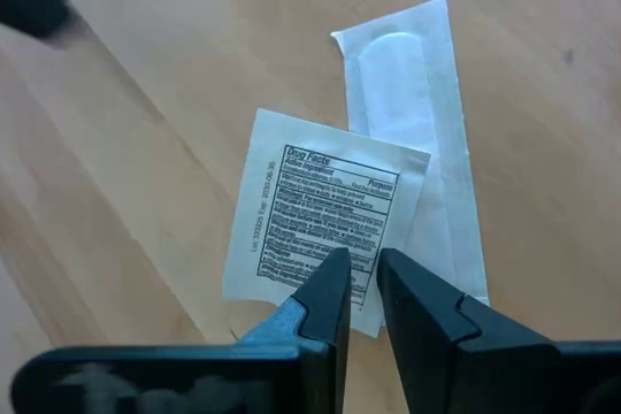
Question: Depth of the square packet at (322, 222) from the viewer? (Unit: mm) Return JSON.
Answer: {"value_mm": 109}

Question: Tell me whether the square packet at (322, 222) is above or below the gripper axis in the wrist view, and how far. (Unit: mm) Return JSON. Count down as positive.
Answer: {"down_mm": -13}

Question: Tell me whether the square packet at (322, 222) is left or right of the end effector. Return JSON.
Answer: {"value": "left"}

